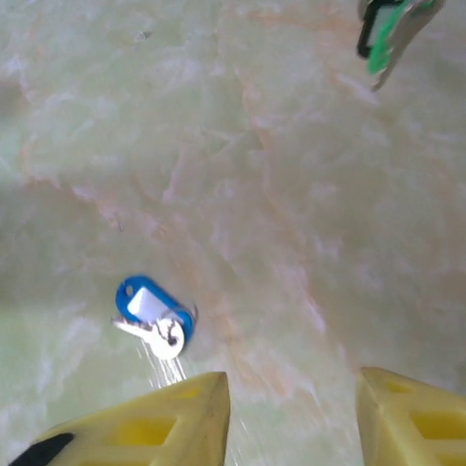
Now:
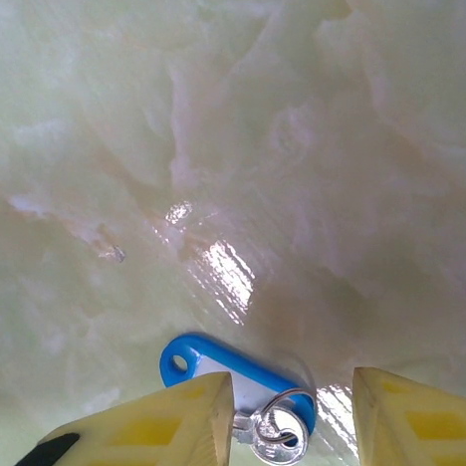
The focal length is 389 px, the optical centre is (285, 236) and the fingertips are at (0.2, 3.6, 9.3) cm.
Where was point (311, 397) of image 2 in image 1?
[192, 319]
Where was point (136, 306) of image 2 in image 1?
[117, 256]
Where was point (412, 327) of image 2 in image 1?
[252, 291]
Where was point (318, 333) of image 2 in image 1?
[207, 286]
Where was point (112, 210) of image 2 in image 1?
[125, 205]
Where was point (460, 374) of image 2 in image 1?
[269, 321]
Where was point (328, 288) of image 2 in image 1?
[218, 264]
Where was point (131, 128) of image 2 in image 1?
[152, 170]
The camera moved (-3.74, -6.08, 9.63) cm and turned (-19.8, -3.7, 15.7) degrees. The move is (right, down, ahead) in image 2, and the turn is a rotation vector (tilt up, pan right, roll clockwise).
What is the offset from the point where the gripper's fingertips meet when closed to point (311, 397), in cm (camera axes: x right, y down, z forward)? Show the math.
In image 1: (192, 319)
Lens distortion: small
With the camera's turn undone = (192, 319) rotated by (19.8, 3.7, -15.7) degrees = (227, 202)
Parallax in y = 202 - 397 = -195 px
Pixels from centre = 202 - 236 = -34 px
Depth = (focal length · move down - pixels from centre · move ahead) / parallax = (389 · (-6.08) - (-34) · 9.63) / (-195) = (-2365.12 - (-327.42)) / (-195) = -2037.7 / (-195) = 10.4 cm
Right of the camera = (x - centre x) · depth / focal length = (311 - 285) · 10.4 / 389 = 0.7 cm
Down from the camera = (y - centre y) · depth / focal length = (397 - 236) · 10.4 / 389 = 4.3 cm
From the fingertips = (right, down, depth) - fingertips = (0.7, 4.3, 10.4) - (0.2, 3.6, 9.3) = (0.5, 0.7, 1.1) cm
If I closed now, would that point be between the fingertips? maybe
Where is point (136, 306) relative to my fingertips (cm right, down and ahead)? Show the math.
In image 1: (117, 256)
Lens distortion: small
With the camera's turn undone = (117, 256) rotated by (19.8, 3.7, -15.7) degrees = (136, 164)
Parallax in y = 164 - 306 = -142 px
Pixels from centre = 164 - 236 = -72 px
Depth = (focal length · move down - pixels from centre · move ahead) / parallax = (389 · (-6.08) - (-72) · 9.63) / (-142) = (-2365.12 - (-693.36)) / (-142) = -1671.76 / (-142) = 11.8 cm
Right of the camera = (x - centre x) · depth / focal length = (136 - 285) · 11.8 / 389 = -4.5 cm
Down from the camera = (y - centre y) · depth / focal length = (306 - 236) · 11.8 / 389 = 2.1 cm
From the fingertips = (right, down, depth) - fingertips = (-4.5, 2.1, 11.8) - (0.2, 3.6, 9.3) = (-4.7, -1.5, 2.5) cm
If I closed now, would that point be between the fingertips? no
